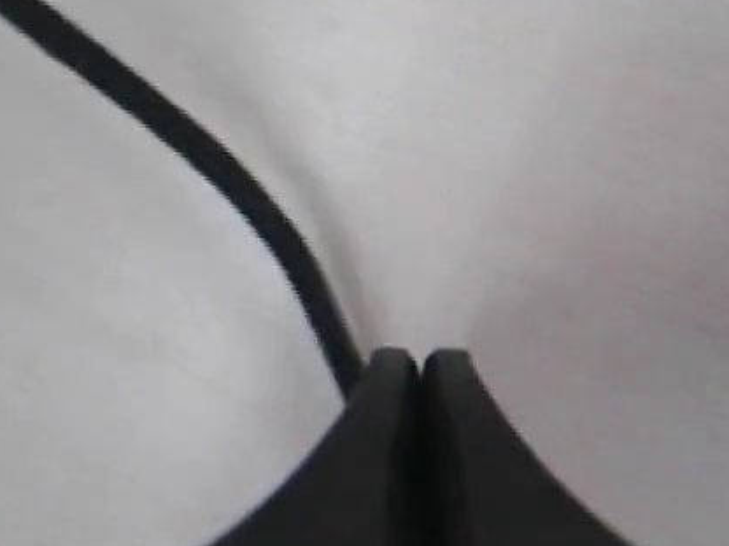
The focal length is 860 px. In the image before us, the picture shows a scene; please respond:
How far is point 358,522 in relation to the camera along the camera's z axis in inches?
2.98

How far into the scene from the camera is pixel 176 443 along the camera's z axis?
18.0cm

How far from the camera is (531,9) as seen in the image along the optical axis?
0.150 metres

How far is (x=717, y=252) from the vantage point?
15.3 centimetres

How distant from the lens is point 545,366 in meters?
0.163

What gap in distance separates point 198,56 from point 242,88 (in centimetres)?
1.0

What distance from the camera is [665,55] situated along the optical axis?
147 millimetres

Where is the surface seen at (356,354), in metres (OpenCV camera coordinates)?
(-0.001, 0.016, 0.168)

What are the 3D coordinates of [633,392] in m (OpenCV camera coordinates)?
(0.050, 0.022, 0.161)

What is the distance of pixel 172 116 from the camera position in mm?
165

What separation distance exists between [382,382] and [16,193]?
104 millimetres

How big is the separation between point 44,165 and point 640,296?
11.7 cm

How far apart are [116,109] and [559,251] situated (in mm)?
89

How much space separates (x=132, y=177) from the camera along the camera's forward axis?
17.0 cm

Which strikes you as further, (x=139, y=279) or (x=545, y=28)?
(x=139, y=279)

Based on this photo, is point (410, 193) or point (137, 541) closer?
point (410, 193)

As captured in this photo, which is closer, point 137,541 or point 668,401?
point 668,401

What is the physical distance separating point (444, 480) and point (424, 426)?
0.013 meters

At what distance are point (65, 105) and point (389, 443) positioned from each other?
0.111 m

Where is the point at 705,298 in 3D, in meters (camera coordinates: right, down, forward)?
(0.061, 0.005, 0.155)

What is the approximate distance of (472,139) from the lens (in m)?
0.157
